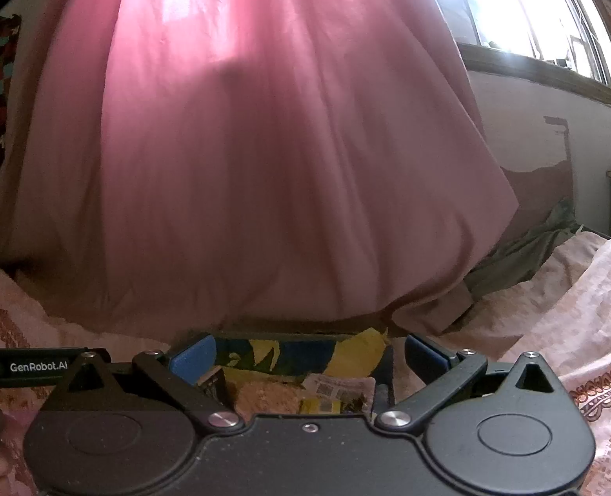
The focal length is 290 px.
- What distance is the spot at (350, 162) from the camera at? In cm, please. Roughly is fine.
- ~45 cm
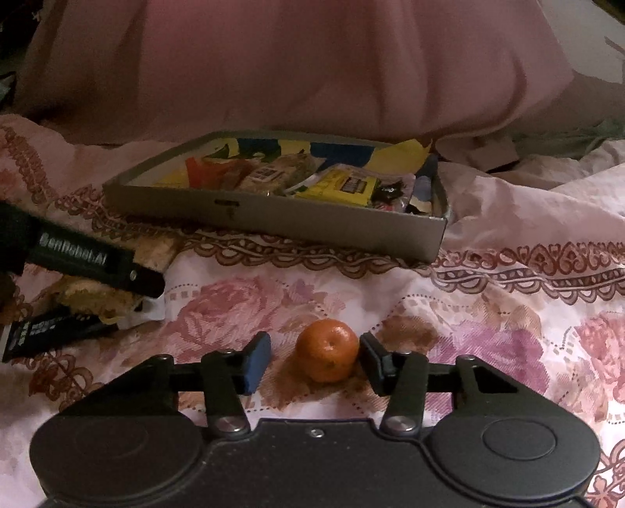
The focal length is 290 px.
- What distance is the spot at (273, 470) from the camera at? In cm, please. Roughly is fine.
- ~4 cm
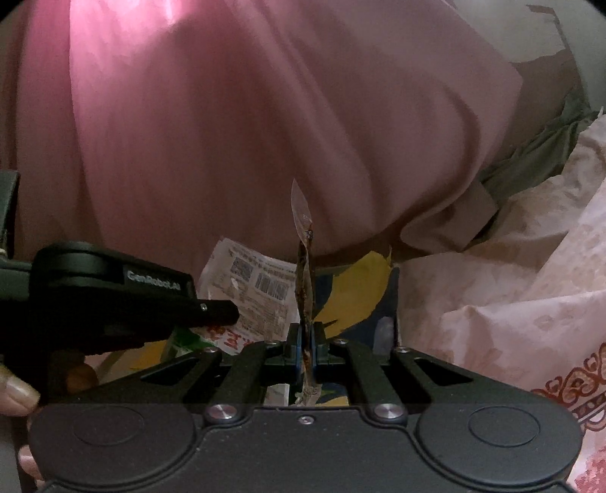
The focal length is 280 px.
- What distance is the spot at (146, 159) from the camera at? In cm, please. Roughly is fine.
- ~50 cm
